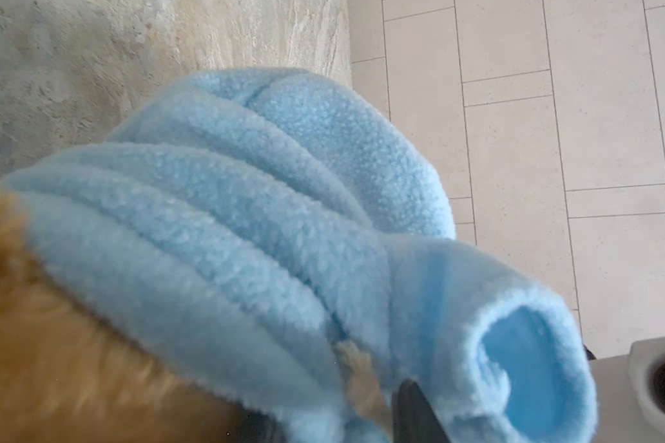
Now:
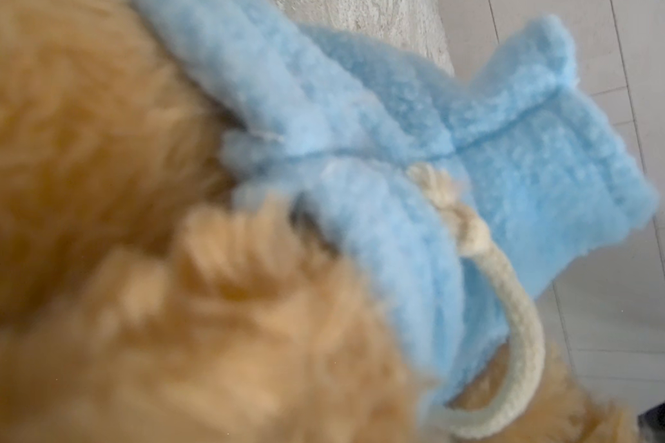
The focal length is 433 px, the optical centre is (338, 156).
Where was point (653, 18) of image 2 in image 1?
[490, 153]
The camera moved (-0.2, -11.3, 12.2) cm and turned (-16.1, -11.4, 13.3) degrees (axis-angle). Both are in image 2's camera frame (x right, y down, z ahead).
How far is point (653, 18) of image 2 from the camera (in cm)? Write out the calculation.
In image 1: (490, 153)
Lens distortion: small, but non-square pixels can throw off triangulation
Depth by eye ≈ 46.8 cm
